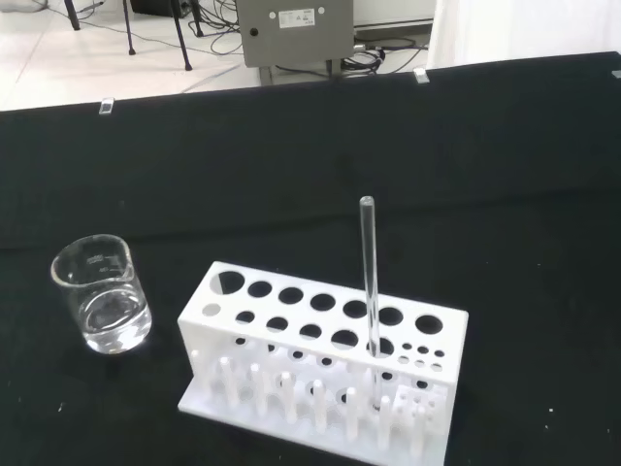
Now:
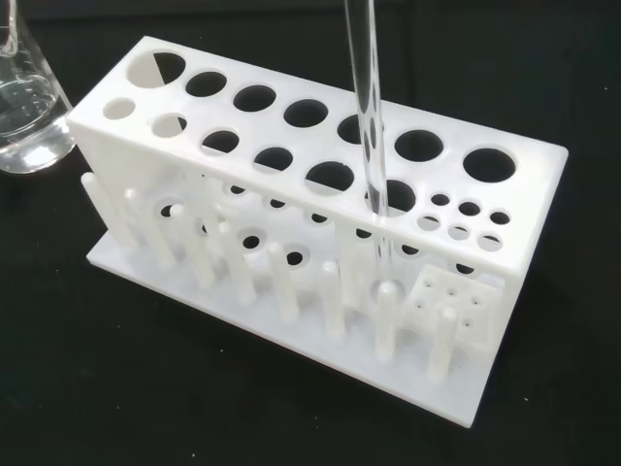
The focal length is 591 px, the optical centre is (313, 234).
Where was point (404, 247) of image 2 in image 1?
[384, 375]
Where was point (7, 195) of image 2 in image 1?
[107, 370]
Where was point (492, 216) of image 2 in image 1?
[435, 353]
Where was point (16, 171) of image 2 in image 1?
[111, 353]
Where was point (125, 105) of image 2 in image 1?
[214, 307]
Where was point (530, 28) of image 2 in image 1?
[434, 227]
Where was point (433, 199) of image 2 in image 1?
[403, 346]
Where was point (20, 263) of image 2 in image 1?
[129, 416]
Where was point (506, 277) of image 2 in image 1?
[447, 385]
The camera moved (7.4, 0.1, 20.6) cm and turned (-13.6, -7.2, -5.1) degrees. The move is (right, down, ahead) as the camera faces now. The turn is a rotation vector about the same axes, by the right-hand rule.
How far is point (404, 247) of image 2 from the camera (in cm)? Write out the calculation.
In image 1: (384, 375)
Lens distortion: small
Corrected for the turn = (384, 375) rotated by (13.6, 7.2, 5.1) degrees = (451, 243)
Shift in x = 451 − 404 = 47 px
Pixels from centre = 451 − 313 = 138 px
Depth = (focal length × move right − pixels from centre × move ahead) / shift = (591 × 7.4 − 138 × 20.6) / 47 = (4373.4 − 2842.8) / 47 = 1530.6 / 47 = 32.6 cm
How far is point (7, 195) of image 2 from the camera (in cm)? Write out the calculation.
In image 1: (107, 370)
Lens distortion: small
Corrected for the turn = (107, 370) rotated by (13.6, 7.2, 5.1) degrees = (186, 211)
Shift in x = 186 − 7 = 179 px
Pixels from centre = 186 − 313 = -127 px
Depth = (focal length × move right − pixels from centre × move ahead) / shift = (591 × 7.4 − (-127) × 20.6) / 179 = (4373.4 − (-2616.2)) / 179 = 6989.6 / 179 = 39.0 cm
